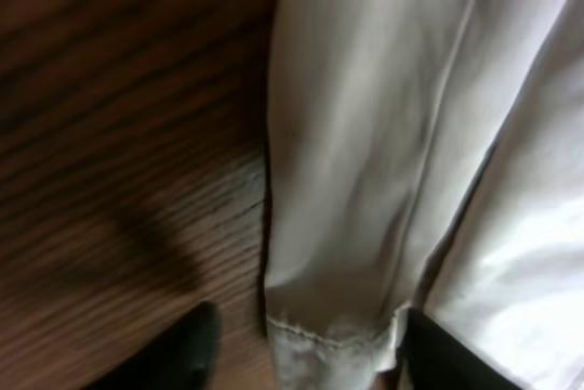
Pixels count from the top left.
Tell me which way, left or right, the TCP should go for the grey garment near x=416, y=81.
Right.
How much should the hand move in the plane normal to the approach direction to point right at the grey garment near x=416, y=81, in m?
Right by 0.024 m, up by 0.061 m.
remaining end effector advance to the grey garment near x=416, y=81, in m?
About 0.009 m.
